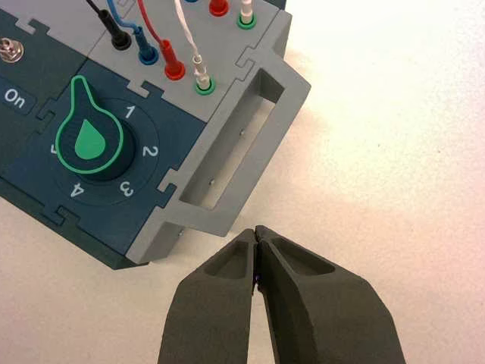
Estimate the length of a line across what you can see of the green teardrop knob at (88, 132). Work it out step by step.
Actual span: about 4.1 cm
Endpoints: (58, 158), (111, 113)
Span in pixels = sqrt((111 - 58)^2 + (158 - 113)^2) = 70 px
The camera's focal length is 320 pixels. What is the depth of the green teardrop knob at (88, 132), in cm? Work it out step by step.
Distance from the camera = focal length * actual span / span in pixels = 320 * 4.1 / 70 = 18.7 cm
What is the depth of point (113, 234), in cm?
20.1
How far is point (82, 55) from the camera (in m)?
0.225
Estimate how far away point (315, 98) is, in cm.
30.6
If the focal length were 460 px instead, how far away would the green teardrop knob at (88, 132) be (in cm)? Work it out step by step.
Distance from the camera = focal length * actual span / span in pixels = 460 * 4.1 / 70 = 26.9 cm
